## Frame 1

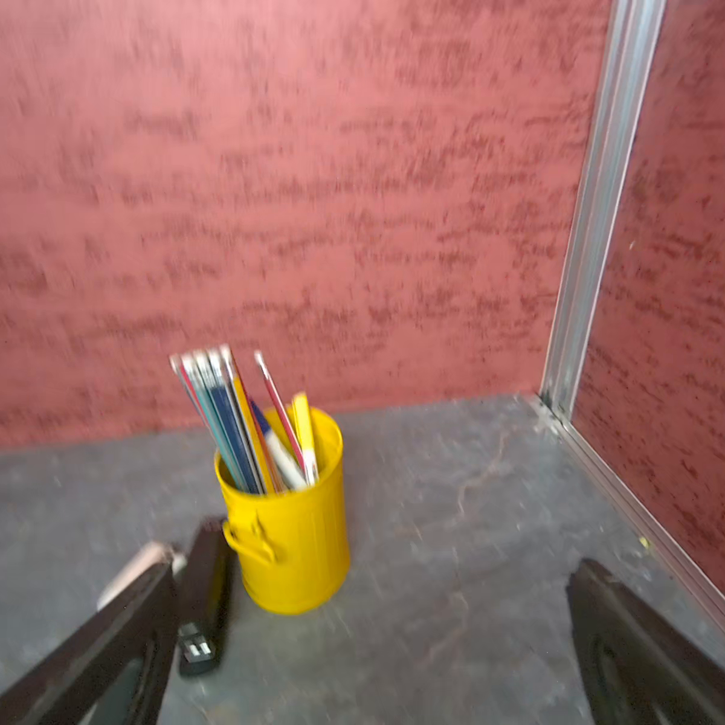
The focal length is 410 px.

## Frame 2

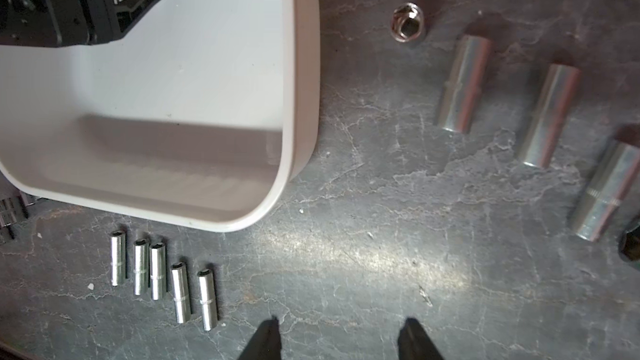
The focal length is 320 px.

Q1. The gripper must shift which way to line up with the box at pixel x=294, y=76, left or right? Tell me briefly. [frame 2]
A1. Going by the photo, left.

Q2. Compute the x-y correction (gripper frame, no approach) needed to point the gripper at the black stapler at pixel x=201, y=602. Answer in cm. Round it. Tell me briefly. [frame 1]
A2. I'd say 12 cm to the left and 18 cm down.

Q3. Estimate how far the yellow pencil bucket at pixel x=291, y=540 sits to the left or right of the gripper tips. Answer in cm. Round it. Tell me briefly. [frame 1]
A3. My estimate is 6 cm to the left.

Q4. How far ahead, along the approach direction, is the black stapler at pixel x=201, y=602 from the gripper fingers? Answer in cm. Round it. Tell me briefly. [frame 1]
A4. I'd say 12 cm.

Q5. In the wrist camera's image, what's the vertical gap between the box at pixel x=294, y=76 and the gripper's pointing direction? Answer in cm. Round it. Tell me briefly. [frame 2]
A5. It's 5 cm up.

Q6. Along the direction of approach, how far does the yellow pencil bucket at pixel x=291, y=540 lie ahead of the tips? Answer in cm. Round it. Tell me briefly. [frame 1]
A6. It's 14 cm.

